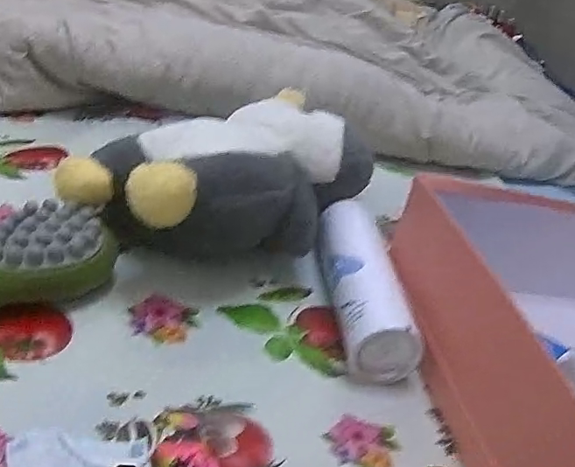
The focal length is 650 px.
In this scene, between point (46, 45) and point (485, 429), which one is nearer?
point (485, 429)

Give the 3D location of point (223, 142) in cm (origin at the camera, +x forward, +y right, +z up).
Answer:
(53.8, -5.2, 7.6)

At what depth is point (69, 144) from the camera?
69.6 centimetres

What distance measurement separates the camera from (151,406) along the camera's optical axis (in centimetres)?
42.5

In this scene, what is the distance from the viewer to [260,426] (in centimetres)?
43.5

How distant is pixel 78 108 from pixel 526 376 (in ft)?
2.038

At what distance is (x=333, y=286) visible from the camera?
56.1 cm

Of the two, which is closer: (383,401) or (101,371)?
(101,371)

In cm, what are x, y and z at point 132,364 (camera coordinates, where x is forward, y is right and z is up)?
(45.4, -11.1, -9.2)

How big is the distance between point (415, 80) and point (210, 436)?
2.611 feet

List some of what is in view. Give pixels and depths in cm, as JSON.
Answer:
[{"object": "penguin toy", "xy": [221, 189], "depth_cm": 49.2}]

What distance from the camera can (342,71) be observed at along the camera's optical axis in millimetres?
853

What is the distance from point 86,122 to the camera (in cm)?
76.1

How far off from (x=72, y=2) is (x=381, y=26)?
1.728 feet

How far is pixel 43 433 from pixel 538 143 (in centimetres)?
84.4

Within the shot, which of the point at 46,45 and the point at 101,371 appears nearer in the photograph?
the point at 101,371

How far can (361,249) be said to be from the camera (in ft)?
1.871

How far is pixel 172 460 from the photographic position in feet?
1.275
